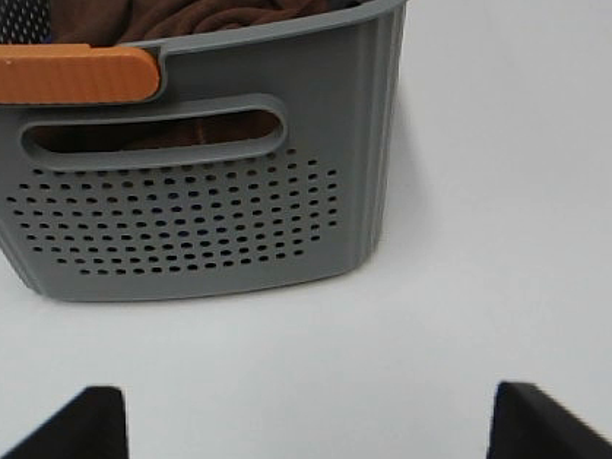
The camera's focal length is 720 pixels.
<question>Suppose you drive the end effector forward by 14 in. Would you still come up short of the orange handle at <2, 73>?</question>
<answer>No.</answer>
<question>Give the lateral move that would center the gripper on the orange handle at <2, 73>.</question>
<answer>Left: 12.3 cm.</answer>
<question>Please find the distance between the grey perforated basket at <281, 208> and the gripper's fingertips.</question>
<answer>27.7 cm.</answer>
